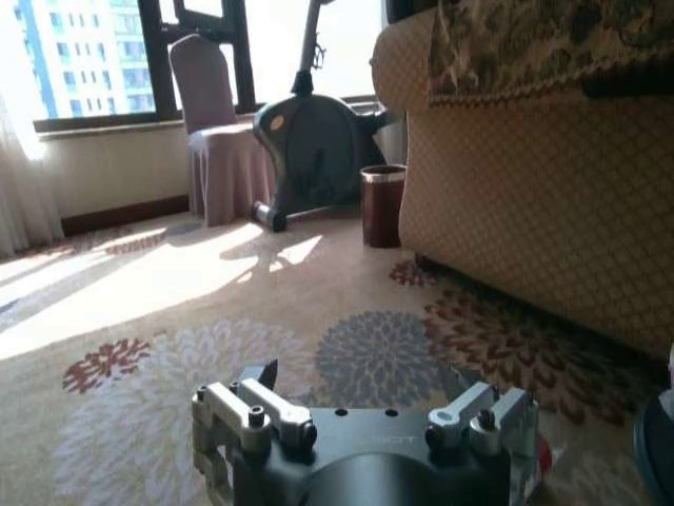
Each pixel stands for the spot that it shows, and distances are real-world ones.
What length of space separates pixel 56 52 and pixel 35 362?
6.108ft

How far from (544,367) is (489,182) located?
41.5 centimetres

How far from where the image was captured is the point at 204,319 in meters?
1.133

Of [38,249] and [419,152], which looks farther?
[38,249]

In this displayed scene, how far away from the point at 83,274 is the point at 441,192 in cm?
161.1

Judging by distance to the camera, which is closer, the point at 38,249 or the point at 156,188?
the point at 38,249

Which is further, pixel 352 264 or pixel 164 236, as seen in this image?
pixel 164 236

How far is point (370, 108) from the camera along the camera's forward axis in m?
3.110

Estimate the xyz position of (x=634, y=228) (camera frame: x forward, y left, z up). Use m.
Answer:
(0.726, -0.626, 0.045)

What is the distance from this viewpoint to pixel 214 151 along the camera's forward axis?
2.072 m

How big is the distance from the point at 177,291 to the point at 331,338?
716 mm

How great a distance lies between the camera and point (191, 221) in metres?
2.235

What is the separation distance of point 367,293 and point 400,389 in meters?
0.432

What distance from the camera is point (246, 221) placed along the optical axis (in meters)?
2.116

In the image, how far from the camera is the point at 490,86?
2.624 ft

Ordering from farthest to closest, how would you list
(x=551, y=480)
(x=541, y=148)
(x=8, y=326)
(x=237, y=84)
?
(x=237, y=84) → (x=8, y=326) → (x=541, y=148) → (x=551, y=480)

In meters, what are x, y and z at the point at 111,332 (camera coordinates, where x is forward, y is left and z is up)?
(1.111, 0.754, -0.187)

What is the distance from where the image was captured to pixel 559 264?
33.51 inches

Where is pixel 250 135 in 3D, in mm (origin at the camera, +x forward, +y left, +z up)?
(2160, 578, 573)

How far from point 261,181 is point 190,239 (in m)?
0.544

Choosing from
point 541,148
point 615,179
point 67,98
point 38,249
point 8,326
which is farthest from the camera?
point 67,98

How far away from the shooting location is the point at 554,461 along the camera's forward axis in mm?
609

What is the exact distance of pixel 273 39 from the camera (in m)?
2.787
